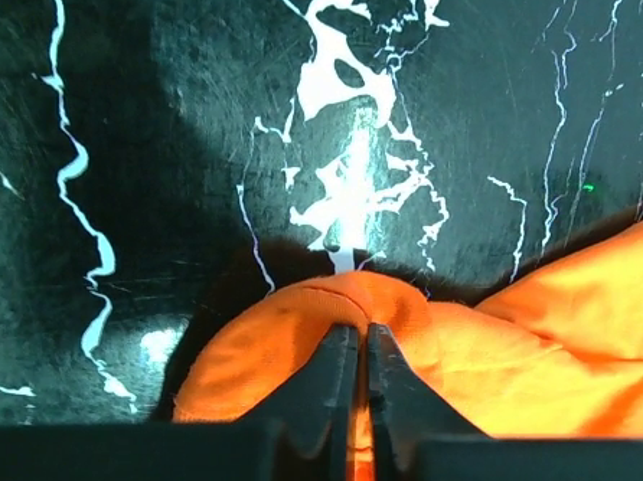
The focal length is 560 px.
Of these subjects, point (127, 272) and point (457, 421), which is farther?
point (127, 272)

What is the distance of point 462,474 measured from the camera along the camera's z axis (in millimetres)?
31

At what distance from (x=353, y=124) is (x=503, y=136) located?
0.052 meters

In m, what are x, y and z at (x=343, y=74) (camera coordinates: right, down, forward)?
(0.006, -0.041, 0.141)

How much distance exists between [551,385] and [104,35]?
7.37 inches

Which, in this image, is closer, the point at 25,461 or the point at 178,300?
the point at 25,461

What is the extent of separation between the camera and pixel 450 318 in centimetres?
17.3

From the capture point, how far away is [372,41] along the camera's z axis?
0.140 m

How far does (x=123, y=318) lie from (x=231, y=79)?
63 mm

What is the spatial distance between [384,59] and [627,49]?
3.63 inches

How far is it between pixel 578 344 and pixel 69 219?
183 millimetres

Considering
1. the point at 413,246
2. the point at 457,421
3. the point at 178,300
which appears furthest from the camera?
the point at 413,246

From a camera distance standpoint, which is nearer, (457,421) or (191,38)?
(457,421)

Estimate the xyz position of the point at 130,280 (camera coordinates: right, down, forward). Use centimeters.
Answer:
(-4.5, 1.0, 13.8)

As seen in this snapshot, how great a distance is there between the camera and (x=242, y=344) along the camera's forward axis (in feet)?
0.480

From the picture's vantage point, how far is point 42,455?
0.109 ft

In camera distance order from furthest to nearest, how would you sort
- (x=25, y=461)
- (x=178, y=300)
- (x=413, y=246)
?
(x=413, y=246) > (x=178, y=300) > (x=25, y=461)

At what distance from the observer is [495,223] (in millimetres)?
181

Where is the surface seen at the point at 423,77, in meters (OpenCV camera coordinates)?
(0.027, -0.044, 0.150)

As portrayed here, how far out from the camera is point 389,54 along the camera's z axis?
0.144 metres

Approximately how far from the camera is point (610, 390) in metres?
0.230

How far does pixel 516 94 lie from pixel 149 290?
0.385 ft

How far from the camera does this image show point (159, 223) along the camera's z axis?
0.444 feet
